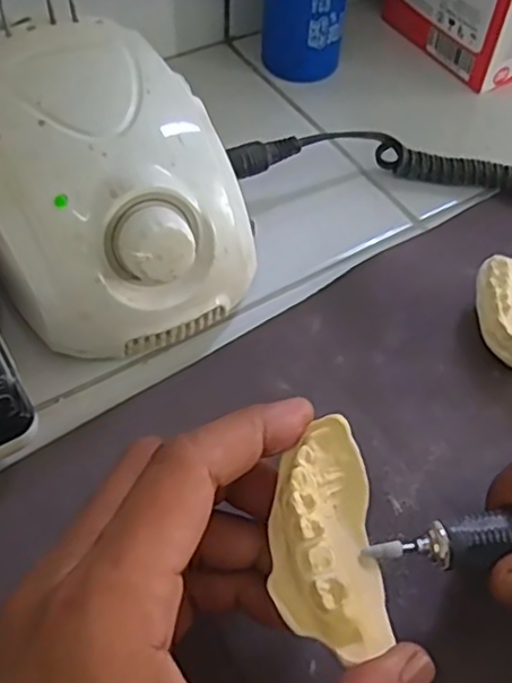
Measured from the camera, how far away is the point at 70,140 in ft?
0.902

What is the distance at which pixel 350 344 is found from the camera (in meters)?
0.318

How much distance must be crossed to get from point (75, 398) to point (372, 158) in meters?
0.209

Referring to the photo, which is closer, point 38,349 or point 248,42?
point 38,349

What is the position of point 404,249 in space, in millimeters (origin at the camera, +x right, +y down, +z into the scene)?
(76, -47, 356)

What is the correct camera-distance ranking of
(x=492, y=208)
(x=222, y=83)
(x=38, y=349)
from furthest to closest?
(x=222, y=83)
(x=492, y=208)
(x=38, y=349)

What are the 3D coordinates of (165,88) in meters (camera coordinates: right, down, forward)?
(-0.038, -0.107, 0.298)

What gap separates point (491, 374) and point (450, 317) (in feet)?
0.113

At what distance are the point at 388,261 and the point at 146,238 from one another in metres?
0.138

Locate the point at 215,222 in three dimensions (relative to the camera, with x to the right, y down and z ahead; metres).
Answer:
(-0.017, -0.049, 0.291)

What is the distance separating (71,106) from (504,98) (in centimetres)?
28.6

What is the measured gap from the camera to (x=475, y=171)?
1.241ft

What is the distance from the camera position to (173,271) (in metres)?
0.273

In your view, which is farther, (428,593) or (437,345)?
(437,345)

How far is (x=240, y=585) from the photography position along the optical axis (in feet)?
0.747

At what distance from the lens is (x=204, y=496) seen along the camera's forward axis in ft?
0.629

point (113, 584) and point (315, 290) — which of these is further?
point (315, 290)

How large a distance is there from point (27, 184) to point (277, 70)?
0.224 m

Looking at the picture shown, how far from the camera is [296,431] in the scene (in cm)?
22.0

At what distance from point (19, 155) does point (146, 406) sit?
0.112 meters

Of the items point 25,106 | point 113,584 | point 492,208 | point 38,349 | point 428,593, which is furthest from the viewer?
point 492,208

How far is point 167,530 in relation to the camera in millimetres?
181

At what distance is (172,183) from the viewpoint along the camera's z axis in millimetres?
279
